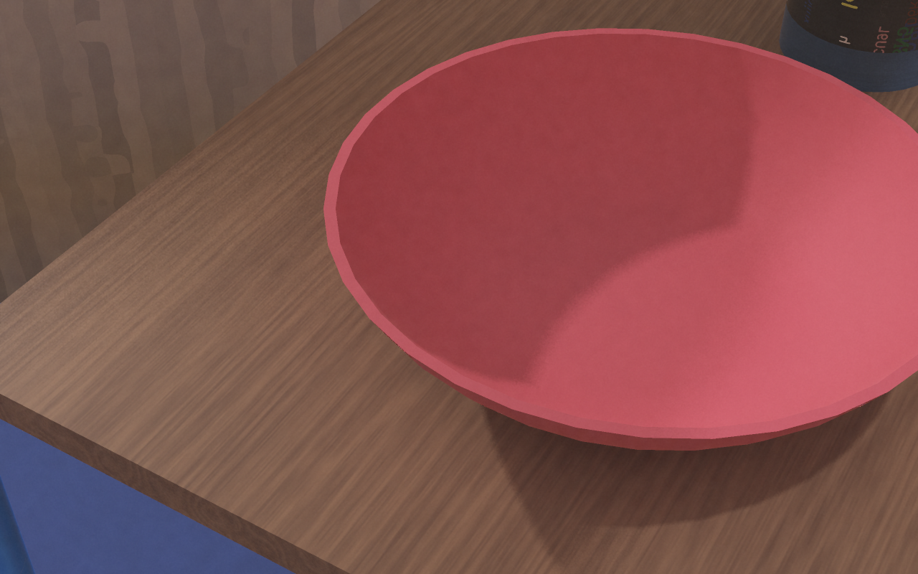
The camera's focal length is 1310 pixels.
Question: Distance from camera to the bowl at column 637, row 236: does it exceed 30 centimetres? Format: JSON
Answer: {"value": true}

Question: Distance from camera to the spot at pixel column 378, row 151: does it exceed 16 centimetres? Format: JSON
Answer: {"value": true}

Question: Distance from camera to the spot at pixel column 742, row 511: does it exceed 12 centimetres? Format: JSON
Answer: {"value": true}

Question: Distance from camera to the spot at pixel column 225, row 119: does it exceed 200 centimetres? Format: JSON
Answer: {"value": false}

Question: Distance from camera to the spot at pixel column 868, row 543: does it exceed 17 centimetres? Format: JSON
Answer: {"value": true}

